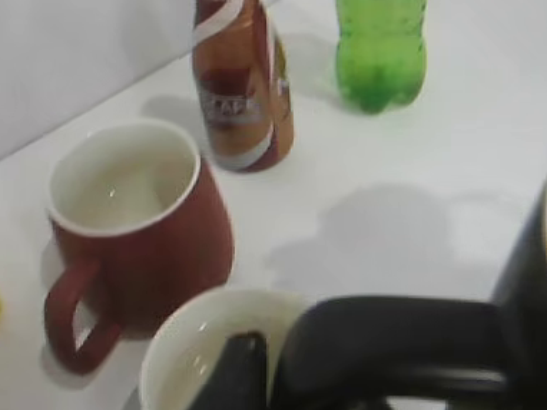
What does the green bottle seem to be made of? It seems to be made of translucent plastic.
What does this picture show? It shows a white surface with a dark red mug, a brown bottle, a green bottle and another pale-rimmed cup, with a black gripper in the foreground.
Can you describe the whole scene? A dark red mug with a pale inside stands on a white surface, with a brown bottle and a green bottle behind it. Another cup with a pale rim is in front, partly hidden by the black gripper. Soft shadows fall across the surface, and a pale wall is at the upper left.
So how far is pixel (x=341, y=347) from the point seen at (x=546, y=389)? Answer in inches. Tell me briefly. Around 1.0 inches, point to point.
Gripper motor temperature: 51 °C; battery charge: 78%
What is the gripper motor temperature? 51 °C
